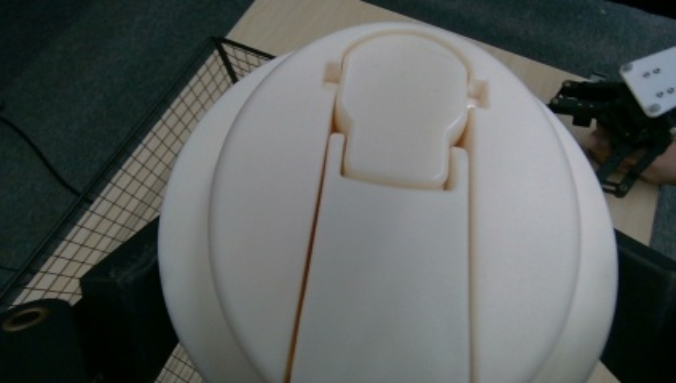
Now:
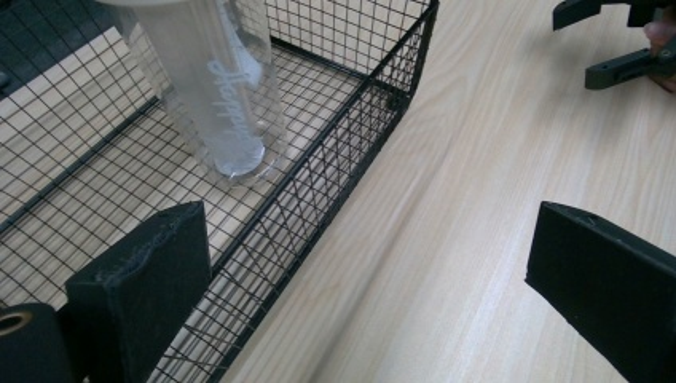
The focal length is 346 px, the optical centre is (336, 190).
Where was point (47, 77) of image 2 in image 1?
[107, 200]
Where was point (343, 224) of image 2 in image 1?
hidden
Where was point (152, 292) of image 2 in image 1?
on the gripper
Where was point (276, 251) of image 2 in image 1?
hidden
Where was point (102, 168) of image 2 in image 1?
hidden
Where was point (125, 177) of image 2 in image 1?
hidden
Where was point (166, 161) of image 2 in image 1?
hidden
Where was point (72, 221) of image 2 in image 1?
hidden
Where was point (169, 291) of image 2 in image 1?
on the gripper
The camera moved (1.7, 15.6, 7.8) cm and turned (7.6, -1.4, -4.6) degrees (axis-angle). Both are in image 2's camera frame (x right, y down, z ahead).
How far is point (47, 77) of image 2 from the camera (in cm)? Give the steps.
Match in image 1: (107, 200)
Lens distortion: small
Corrected for the turn = (107, 200) rotated by (-7.6, 1.4, 4.6) degrees = (115, 228)
Disparity in y = 228 - 77 = 151 px
Pixels from centre = 228 - 190 = 38 px
Depth = (focal length · move down - pixels from centre · move ahead) / disparity = (346 · 15.6 - 38 · 7.8) / 151 = (5397.6 - 296.4) / 151 = 5101.2 / 151 = 33.8 cm
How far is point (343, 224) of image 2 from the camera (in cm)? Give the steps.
Match in image 1: hidden, so can't triangulate
Estimated depth ≈ 26.4 cm
